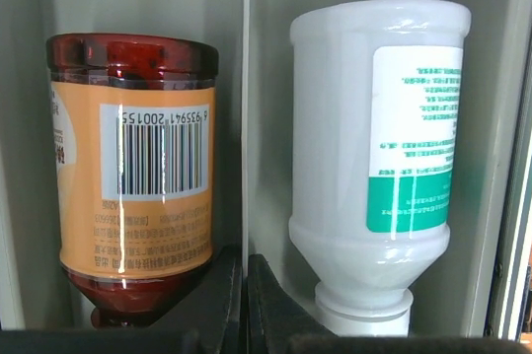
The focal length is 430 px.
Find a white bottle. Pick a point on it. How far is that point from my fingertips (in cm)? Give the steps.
Where the fingertips would meet: at (244, 260), depth: about 14.9 cm
White bottle: at (376, 47), depth: about 9.9 cm
Forward = object depth - fingertip depth = 9.9 - 14.9 = -5.0 cm
Right of the fingertips: about 3.1 cm
Down from the fingertips: about -5.6 cm
Total distance = sqrt(forward^2 + right^2 + down^2) = sqrt((-5.0)^2 + 3.1^2 + (-5.6)^2) = 8.1 cm
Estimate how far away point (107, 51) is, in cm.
9.7
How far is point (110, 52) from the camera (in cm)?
9.7
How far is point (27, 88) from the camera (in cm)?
12.4
